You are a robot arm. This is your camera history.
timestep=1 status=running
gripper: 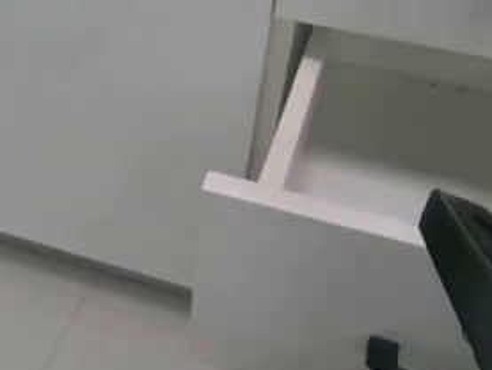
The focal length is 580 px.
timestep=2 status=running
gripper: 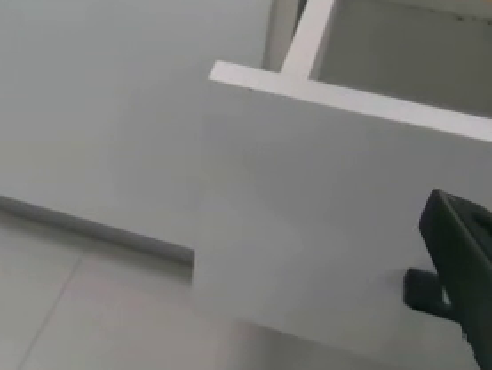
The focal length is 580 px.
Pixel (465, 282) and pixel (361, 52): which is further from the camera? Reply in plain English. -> Of pixel (465, 282) and pixel (361, 52), the more remote from the camera is pixel (361, 52).
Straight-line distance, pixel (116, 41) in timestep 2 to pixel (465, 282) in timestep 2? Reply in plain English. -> The direct distance between pixel (116, 41) in timestep 2 and pixel (465, 282) in timestep 2 works out to 0.505 meters.
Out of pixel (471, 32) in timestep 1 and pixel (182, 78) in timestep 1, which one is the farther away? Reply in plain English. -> In terms of distance to the camera, between pixel (471, 32) in timestep 1 and pixel (182, 78) in timestep 1 the larger belongs to pixel (182, 78) in timestep 1.
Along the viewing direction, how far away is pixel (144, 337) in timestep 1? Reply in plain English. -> The camera's distance to pixel (144, 337) in timestep 1 comes out to 0.873 meters.
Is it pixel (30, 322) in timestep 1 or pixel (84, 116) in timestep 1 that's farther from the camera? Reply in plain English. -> For pixel (30, 322) in timestep 1 versus pixel (84, 116) in timestep 1, the deeper object is pixel (30, 322) in timestep 1.
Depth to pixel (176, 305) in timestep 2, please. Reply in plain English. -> Along the camera's viewing axis, pixel (176, 305) in timestep 2 is 0.822 meters out.
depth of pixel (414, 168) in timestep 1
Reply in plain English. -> From where the picture was taken, pixel (414, 168) in timestep 1 is about 0.666 meters away.
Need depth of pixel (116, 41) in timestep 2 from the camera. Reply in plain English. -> The distance between the lens and pixel (116, 41) in timestep 2 is 0.570 meters.
